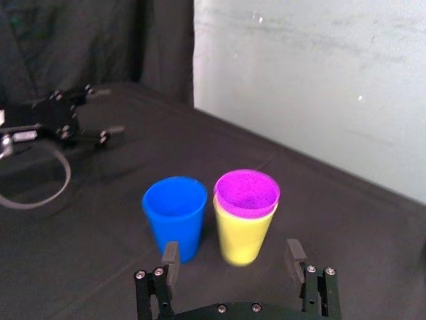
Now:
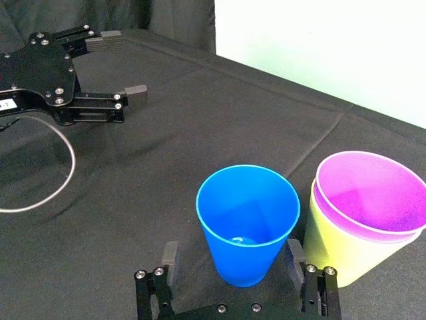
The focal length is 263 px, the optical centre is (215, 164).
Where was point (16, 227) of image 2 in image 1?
[19, 223]
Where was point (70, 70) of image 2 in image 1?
[74, 115]
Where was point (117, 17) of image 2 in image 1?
[113, 72]
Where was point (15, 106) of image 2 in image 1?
[36, 135]
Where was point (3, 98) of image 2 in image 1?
[30, 130]
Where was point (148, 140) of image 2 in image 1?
[126, 167]
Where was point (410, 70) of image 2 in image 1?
[342, 123]
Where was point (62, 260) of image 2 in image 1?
[52, 245]
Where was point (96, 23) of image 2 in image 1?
[96, 77]
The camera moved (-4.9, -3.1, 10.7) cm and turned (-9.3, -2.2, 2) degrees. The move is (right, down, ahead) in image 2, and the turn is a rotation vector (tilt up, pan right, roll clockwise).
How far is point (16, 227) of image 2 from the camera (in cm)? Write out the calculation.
Match in image 1: (19, 223)
Lens distortion: small
With the camera's turn undone = (19, 223) rotated by (9.3, 2.2, -2) degrees = (40, 185)
Shift in y = 185 - 227 = -42 px
Pixels from centre = 185 - 164 = 21 px
Depth = (focal length * move down - pixels from centre * move ahead) / shift = (263 * (-3.1) - 21 * 10.7) / (-42) = (-815.3 - 224.7) / (-42) = -1040 / (-42) = 24.8 cm
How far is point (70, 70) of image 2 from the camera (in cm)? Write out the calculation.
Match in image 1: (74, 115)
Lens distortion: small
With the camera's turn undone = (74, 115) rotated by (9.3, 2.2, -2) degrees = (79, 76)
Shift in x = 79 - 70 = 9 px, too small to triangulate
Estimated depth ~ 21.6 cm
